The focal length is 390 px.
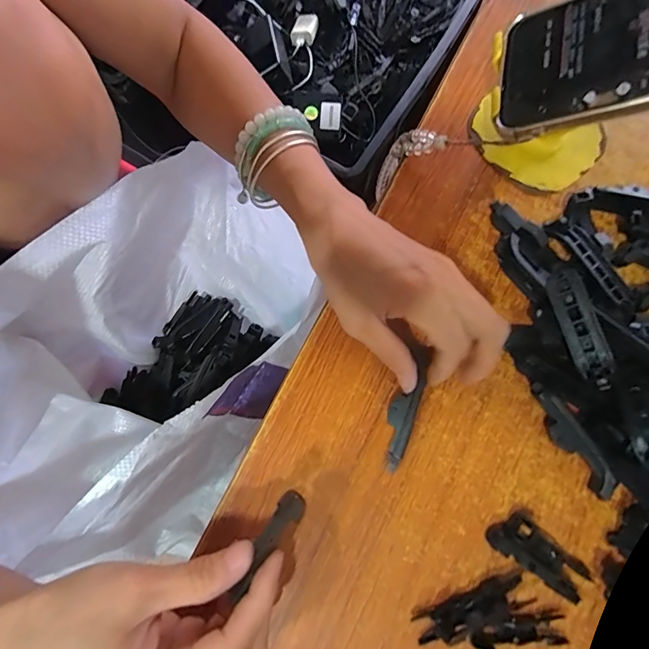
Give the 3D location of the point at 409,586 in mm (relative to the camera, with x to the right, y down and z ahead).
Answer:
(51, 155, 229)

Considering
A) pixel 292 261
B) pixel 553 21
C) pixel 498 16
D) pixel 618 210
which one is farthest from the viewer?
pixel 292 261

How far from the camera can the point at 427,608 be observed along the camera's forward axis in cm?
22.6

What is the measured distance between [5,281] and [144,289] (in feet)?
0.397

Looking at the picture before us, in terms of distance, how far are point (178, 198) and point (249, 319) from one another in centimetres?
14.7

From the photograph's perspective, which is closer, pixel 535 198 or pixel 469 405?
pixel 469 405

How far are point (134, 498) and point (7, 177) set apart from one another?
0.692ft

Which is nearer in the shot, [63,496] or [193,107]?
[193,107]

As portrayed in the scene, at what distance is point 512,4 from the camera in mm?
310

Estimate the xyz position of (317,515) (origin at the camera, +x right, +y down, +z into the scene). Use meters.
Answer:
(-0.004, 0.117, 0.236)

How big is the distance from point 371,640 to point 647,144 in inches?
15.49

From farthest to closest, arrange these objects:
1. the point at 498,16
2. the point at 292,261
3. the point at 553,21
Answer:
the point at 292,261, the point at 498,16, the point at 553,21

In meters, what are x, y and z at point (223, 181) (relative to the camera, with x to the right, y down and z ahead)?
(-0.096, -0.136, 0.368)

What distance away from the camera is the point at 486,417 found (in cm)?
25.0

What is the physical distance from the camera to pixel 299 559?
231 mm

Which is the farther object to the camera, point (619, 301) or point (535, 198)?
point (535, 198)

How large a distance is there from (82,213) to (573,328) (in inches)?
12.56

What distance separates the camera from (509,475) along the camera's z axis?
24.4 cm

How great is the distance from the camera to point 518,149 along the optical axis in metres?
0.285

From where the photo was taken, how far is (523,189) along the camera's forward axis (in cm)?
28.4

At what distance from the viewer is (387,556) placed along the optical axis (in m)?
0.232

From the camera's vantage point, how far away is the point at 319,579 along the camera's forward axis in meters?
0.228

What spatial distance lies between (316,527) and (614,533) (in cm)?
18.1
